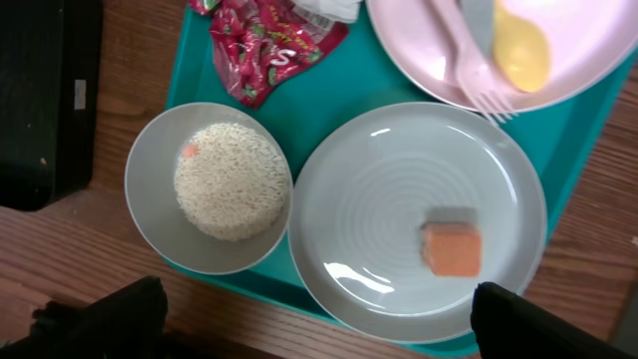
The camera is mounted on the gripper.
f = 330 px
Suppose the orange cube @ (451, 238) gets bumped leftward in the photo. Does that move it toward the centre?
Yes

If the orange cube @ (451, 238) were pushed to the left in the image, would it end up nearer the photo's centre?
Yes

